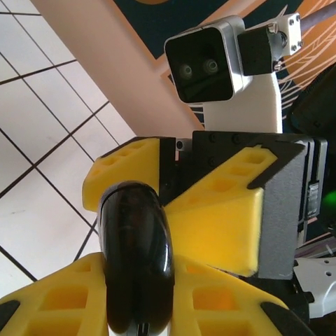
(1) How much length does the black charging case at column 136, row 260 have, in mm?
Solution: 40 mm
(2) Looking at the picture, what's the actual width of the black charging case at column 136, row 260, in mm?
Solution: 17 mm
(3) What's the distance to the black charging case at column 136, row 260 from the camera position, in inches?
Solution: 2.7 in
